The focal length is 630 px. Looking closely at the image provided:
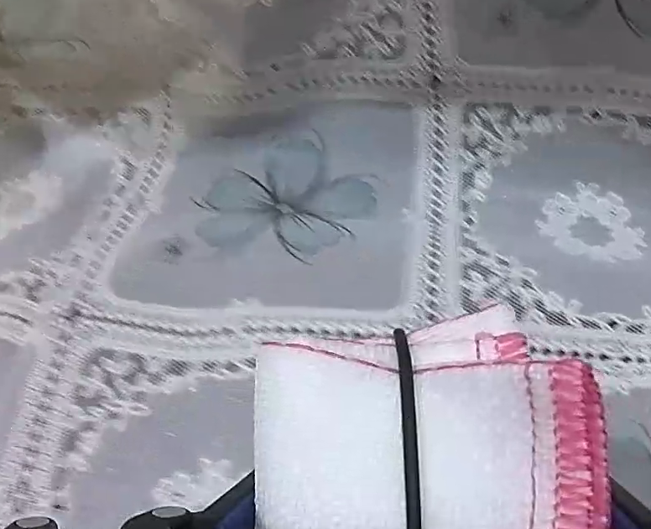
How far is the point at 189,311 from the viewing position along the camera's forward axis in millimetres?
213

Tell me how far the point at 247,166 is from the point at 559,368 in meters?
0.18

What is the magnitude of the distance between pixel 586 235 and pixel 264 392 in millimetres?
155

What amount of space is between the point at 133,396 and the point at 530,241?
15.1 centimetres

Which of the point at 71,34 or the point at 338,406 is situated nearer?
the point at 338,406

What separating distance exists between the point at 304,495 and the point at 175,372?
0.10m

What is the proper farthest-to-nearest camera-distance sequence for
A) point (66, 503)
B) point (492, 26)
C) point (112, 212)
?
point (112, 212) → point (492, 26) → point (66, 503)

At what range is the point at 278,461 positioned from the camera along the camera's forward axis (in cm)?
11.7

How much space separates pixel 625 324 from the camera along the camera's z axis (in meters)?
0.20

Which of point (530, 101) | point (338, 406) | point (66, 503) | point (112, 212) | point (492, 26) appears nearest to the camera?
point (338, 406)

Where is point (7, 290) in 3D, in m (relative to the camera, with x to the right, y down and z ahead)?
(-0.127, 0.007, 0.226)

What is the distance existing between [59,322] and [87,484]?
63mm

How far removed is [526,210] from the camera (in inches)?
9.25

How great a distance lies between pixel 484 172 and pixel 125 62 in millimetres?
161

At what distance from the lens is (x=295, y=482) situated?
114mm

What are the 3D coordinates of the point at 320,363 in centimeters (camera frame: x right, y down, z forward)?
(-0.1, 2.0, 12.4)

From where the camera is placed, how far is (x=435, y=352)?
0.12 meters

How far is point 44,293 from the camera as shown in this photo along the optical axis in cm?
22.2

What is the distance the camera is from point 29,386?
0.20 metres

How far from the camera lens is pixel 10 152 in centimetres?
27.3

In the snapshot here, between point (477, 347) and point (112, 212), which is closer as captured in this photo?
point (477, 347)

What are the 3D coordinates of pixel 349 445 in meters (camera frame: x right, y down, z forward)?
(0.004, 0.034, 0.115)
